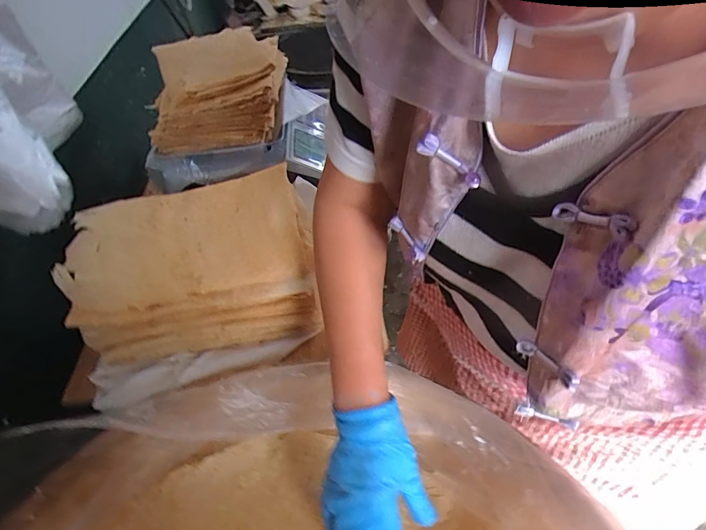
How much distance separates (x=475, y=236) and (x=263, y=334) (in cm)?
36.7

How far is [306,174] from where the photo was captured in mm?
750

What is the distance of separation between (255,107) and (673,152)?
2.090ft

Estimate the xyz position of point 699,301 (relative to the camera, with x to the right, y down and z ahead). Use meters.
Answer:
(0.158, 0.016, 0.181)

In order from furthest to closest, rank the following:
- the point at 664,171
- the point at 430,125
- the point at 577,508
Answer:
the point at 577,508, the point at 430,125, the point at 664,171

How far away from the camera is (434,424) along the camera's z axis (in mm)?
449

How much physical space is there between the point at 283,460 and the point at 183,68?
25.77 inches

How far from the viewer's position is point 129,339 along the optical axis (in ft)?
1.632

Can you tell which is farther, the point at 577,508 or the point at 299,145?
the point at 299,145

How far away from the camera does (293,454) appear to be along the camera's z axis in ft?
1.588

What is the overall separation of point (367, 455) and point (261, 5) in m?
2.271

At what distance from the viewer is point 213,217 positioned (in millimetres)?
541

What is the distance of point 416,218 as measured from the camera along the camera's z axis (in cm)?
30.1

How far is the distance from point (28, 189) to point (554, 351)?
59.3 centimetres

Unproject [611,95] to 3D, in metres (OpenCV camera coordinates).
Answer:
(0.078, -0.051, 0.120)

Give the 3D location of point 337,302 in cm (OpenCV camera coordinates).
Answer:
(-1.5, 3.7, 39.0)

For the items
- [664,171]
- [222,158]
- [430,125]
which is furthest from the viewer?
[222,158]

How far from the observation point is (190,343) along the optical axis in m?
0.526

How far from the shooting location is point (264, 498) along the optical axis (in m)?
0.460

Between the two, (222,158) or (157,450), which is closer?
(157,450)

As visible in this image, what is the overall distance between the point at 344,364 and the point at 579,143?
272 millimetres

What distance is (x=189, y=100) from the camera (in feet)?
2.116

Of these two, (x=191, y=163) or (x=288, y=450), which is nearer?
(x=288, y=450)
